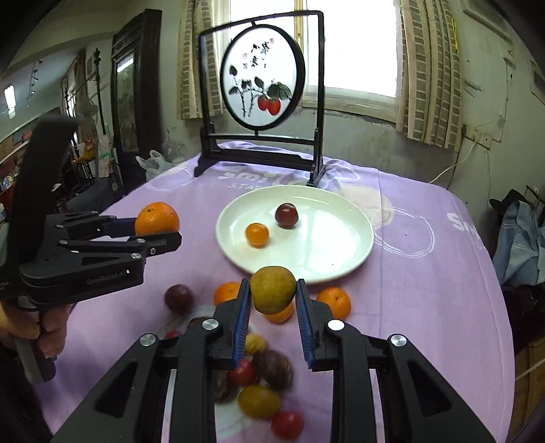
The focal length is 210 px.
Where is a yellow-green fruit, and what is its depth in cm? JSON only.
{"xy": [273, 290], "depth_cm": 10.2}
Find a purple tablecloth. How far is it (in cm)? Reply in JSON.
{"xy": [426, 290], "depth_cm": 24.3}
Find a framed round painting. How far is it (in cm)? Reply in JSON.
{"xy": [262, 83], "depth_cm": 41.4}
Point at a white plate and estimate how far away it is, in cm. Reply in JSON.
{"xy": [327, 252], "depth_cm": 31.6}
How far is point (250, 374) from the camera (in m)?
0.164
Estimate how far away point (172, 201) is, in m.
0.454
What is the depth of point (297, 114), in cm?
100.5
